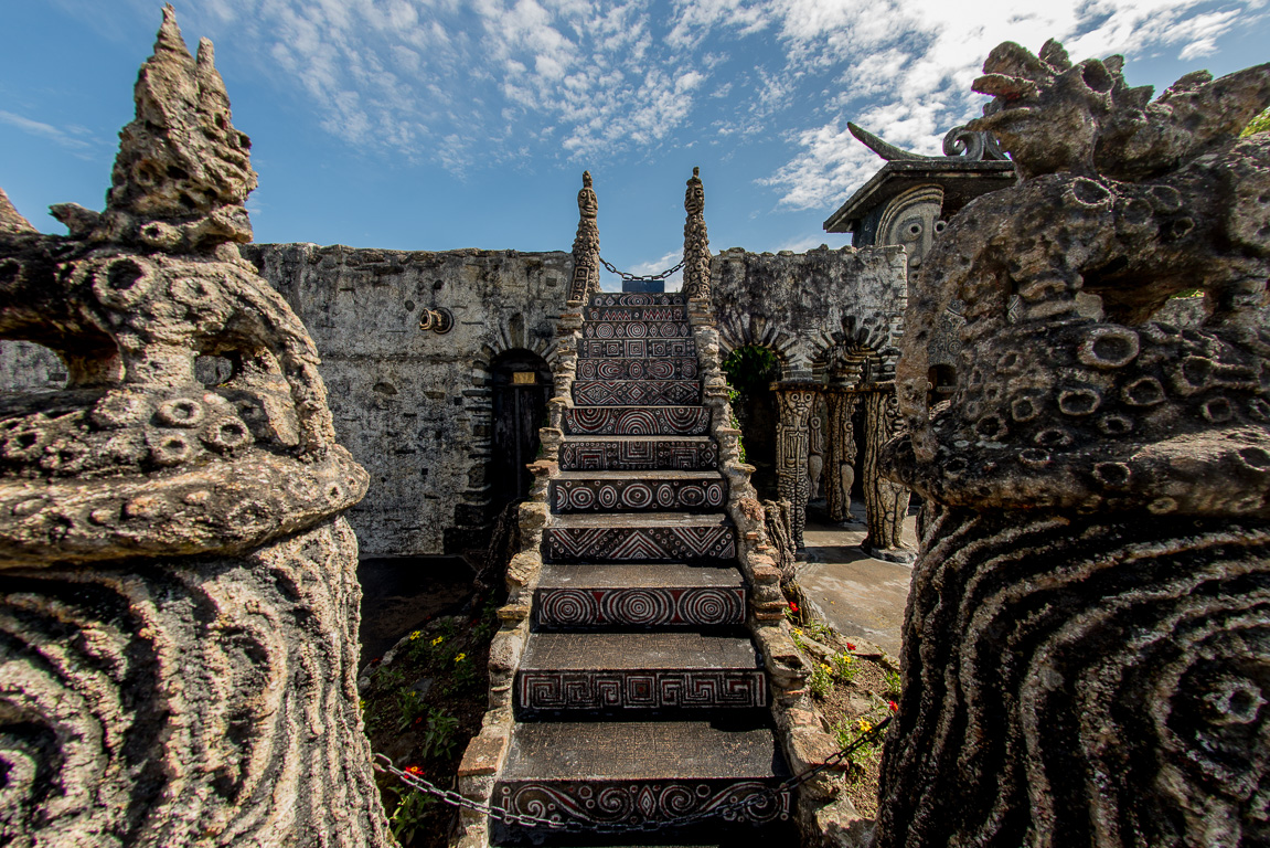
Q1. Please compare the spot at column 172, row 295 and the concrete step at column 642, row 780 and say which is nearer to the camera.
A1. The spot at column 172, row 295

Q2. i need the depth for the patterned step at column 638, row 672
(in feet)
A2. Roughly 7.9ft

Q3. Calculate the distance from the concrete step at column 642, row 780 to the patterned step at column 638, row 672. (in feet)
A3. Roughly 1.3ft

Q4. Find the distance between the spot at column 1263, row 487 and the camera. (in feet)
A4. Roughly 4.0ft

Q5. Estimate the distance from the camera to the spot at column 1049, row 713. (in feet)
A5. Roughly 4.3ft

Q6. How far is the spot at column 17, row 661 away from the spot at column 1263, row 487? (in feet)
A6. Roughly 8.5ft

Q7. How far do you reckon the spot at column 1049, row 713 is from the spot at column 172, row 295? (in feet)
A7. Roughly 7.5ft

